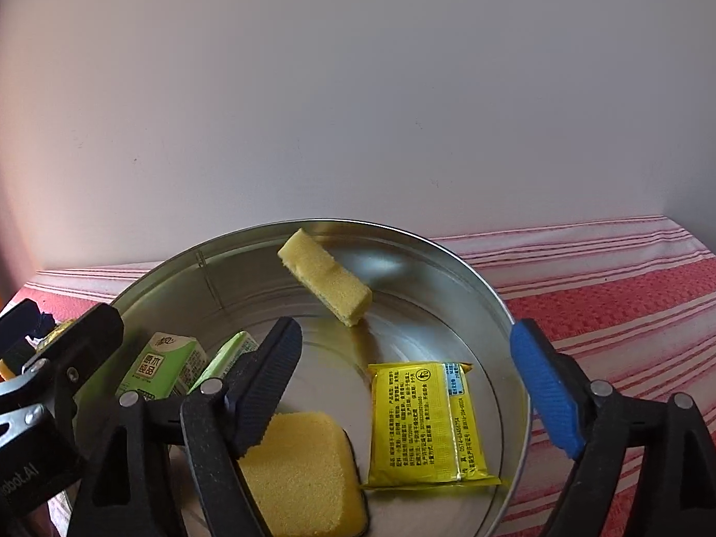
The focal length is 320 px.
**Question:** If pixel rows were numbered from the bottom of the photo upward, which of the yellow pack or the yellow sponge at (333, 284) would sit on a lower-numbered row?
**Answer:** The yellow pack

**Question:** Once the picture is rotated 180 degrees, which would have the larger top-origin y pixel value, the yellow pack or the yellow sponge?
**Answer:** The yellow sponge

